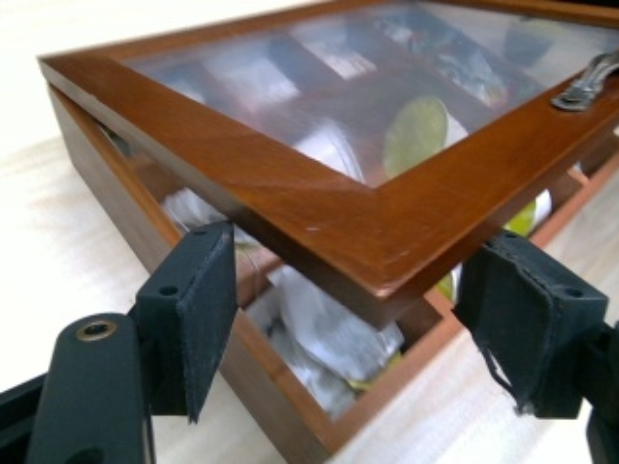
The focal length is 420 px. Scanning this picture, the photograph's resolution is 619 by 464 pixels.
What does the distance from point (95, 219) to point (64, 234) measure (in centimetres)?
1.5

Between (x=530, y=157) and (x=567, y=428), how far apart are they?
0.151 m

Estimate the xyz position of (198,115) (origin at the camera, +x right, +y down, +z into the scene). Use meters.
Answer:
(-0.037, -0.039, 0.141)

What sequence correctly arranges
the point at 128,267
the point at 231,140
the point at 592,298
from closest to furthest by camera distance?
1. the point at 592,298
2. the point at 231,140
3. the point at 128,267

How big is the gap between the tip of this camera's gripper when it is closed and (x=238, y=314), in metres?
0.046

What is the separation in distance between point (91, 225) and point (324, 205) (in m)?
0.158

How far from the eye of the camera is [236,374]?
0.504ft

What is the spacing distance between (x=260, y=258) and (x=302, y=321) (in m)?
0.029

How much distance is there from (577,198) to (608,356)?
170 millimetres

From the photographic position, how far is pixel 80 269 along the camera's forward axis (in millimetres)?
189

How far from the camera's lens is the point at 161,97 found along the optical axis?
161mm

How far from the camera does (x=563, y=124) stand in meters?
0.122

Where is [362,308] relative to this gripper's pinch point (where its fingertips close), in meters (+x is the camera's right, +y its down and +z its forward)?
(-0.002, 0.006, -0.040)

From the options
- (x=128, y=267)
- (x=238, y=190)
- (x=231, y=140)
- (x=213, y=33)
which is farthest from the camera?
(x=213, y=33)

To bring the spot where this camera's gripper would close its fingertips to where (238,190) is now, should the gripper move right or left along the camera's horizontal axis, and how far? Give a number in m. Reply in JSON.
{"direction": "left", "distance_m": 0.027}

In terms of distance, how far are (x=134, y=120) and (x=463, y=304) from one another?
114mm

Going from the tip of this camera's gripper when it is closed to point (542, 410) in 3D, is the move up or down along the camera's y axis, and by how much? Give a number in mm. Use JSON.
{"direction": "down", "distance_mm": 23}

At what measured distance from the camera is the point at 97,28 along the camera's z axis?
0.310 meters

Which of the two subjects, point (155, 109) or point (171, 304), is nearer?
point (171, 304)

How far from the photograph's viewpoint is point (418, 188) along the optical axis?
0.305 feet

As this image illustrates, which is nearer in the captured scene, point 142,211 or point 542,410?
point 542,410

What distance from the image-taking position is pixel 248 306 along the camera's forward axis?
0.156m

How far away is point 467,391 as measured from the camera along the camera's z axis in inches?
7.44

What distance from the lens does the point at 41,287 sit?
181mm

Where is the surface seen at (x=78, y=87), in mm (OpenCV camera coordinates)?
(-94, -59, 171)

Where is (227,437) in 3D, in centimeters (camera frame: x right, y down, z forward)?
(-3.1, 7.8, 15.9)

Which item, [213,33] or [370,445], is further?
[213,33]
